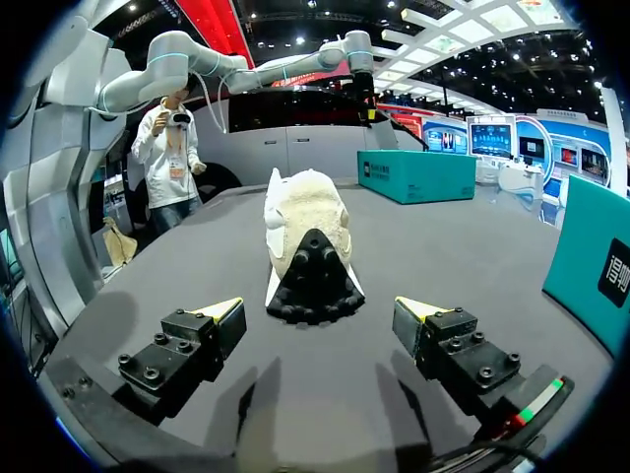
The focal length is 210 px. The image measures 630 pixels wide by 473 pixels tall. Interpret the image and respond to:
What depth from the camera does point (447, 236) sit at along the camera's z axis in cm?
31.0

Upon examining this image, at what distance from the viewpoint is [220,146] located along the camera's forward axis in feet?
7.681

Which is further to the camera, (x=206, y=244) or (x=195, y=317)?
(x=206, y=244)

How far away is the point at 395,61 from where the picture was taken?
4420mm

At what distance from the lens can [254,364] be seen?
12.6 centimetres

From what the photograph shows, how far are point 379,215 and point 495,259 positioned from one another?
0.267 m

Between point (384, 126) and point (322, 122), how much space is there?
1939mm

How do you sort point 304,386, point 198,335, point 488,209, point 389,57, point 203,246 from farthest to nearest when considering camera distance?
1. point 389,57
2. point 488,209
3. point 203,246
4. point 304,386
5. point 198,335

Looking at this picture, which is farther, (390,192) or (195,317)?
(390,192)

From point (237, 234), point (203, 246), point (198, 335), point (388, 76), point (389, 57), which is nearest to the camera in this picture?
point (198, 335)

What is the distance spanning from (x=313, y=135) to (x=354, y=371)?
2.704 metres

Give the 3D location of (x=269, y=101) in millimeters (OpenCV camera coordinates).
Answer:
(-666, -1651, 2362)

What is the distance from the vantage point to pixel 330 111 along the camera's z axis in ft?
8.305

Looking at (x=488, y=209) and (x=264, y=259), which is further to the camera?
(x=488, y=209)

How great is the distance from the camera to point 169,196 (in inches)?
40.03

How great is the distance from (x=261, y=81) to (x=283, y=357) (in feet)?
2.779

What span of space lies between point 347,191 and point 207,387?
27.14 inches

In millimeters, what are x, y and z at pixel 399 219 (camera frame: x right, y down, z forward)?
(164, -16, 410)

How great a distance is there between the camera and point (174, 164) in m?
1.007

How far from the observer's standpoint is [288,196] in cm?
15.8

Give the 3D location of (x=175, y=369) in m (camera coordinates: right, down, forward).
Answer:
(-0.045, 0.045, 0.042)

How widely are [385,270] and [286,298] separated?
0.130m

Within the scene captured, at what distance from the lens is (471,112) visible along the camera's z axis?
528.0 centimetres
